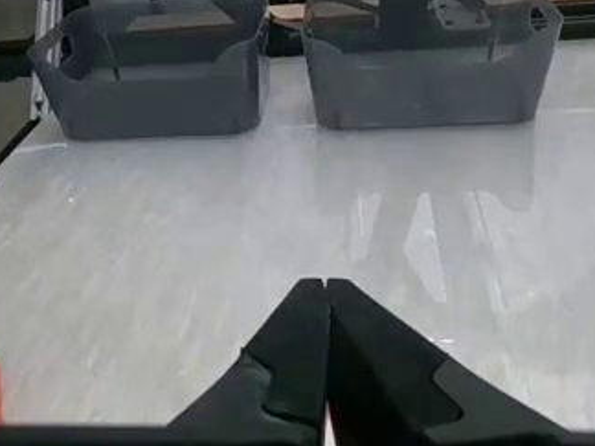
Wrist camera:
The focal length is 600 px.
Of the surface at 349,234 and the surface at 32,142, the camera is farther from the surface at 32,142.
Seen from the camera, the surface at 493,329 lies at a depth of 31.8cm.
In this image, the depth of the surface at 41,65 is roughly 47.4cm.
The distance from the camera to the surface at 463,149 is 45.7cm.
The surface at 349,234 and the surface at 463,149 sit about 13.1cm from each other.
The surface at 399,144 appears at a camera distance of 47.2cm.
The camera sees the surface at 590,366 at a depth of 29.5cm.
